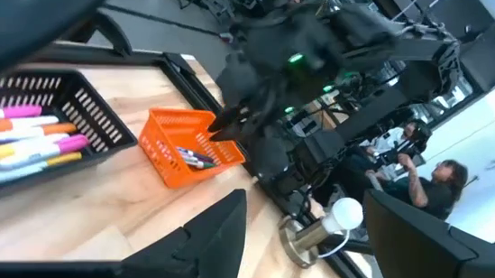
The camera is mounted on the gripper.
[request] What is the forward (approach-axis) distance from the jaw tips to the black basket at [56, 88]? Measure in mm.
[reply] 233 mm
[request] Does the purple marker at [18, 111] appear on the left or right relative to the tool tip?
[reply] Left
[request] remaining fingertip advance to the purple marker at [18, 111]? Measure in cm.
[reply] 19.3 cm
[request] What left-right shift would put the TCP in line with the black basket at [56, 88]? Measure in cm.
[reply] 26.4 cm to the left
